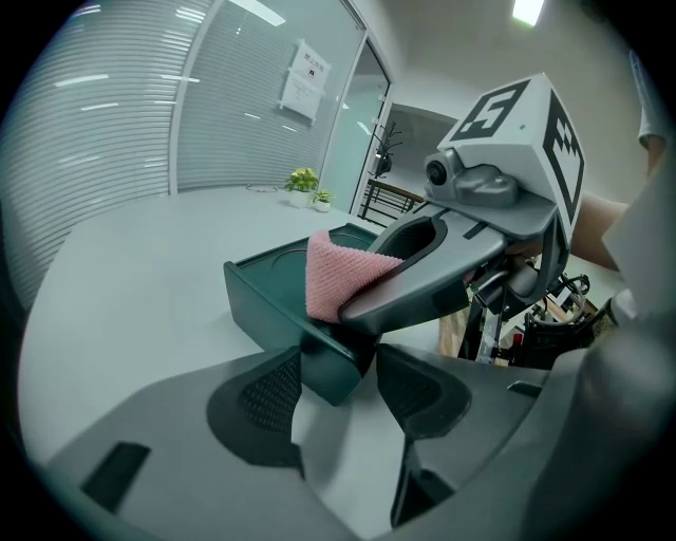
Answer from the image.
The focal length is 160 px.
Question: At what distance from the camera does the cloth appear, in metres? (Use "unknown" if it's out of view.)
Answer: 0.100

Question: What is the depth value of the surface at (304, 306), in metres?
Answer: 0.115

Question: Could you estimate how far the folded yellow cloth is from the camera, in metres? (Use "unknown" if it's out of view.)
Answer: unknown

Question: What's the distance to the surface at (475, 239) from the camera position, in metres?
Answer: 0.071

